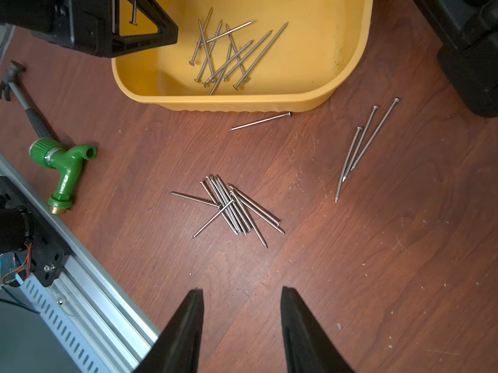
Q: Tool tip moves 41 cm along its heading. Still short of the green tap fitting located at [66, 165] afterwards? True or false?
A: False
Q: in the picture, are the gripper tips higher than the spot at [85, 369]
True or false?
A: True
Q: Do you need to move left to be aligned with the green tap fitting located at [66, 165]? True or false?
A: True
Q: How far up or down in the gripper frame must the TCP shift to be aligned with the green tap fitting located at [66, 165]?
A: Down: 2.4 cm
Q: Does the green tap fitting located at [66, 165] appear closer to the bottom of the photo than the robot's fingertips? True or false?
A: False
